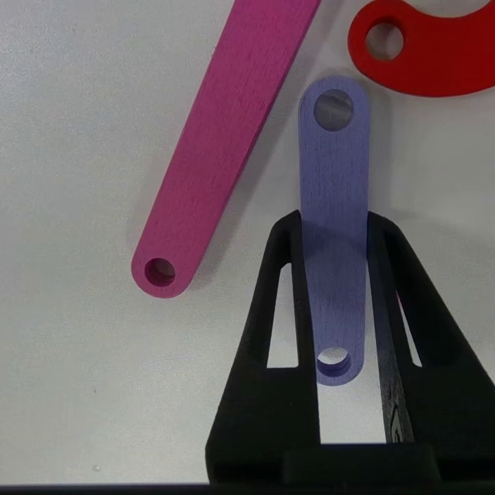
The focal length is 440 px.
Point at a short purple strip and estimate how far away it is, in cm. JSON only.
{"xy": [333, 159], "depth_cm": 11.0}
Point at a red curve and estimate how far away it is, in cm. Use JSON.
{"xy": [463, 54], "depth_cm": 10.7}
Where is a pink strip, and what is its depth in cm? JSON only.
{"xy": [225, 144], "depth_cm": 11.9}
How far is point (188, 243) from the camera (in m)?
0.129
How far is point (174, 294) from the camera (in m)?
0.135
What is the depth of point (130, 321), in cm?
14.4
